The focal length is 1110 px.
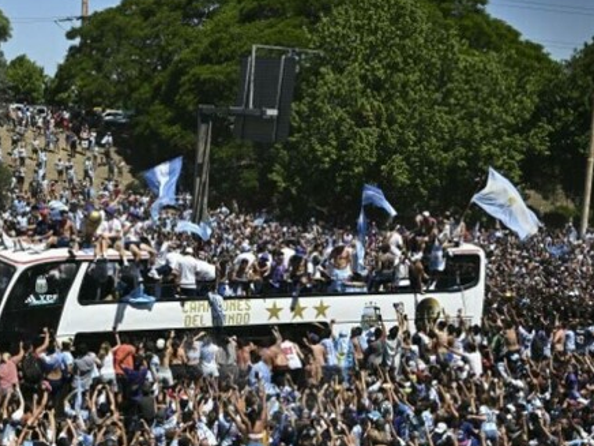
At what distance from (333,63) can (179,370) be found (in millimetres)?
29068

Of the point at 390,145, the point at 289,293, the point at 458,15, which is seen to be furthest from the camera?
the point at 458,15

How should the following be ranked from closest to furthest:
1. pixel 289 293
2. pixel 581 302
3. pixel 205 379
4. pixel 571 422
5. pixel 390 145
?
pixel 571 422
pixel 205 379
pixel 289 293
pixel 581 302
pixel 390 145

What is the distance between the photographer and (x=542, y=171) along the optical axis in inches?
2088

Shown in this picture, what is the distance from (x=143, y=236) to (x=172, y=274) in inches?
111

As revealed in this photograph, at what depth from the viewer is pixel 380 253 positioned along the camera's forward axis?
2143 centimetres

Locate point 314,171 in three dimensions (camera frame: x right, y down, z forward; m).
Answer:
(0.62, -1.96, 42.79)

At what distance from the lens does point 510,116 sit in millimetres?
44833

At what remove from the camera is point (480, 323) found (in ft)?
67.5

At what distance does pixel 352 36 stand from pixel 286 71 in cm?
2262

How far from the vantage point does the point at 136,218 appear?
34.1m

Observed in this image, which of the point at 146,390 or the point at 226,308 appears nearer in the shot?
the point at 146,390

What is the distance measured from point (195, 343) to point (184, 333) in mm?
1377

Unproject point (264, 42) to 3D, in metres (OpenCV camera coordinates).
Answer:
(-1.40, -7.59, 47.67)

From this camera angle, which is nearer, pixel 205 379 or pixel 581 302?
pixel 205 379

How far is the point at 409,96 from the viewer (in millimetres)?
42179

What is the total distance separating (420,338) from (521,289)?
7651mm

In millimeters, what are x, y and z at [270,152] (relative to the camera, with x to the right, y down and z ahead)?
(-1131, -2929, 46498)

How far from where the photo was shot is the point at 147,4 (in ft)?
191

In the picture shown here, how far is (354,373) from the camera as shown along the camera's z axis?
1750 centimetres

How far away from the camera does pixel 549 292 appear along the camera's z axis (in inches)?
954

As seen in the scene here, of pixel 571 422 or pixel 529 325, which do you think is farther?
pixel 529 325

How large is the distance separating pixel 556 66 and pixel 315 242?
3094cm
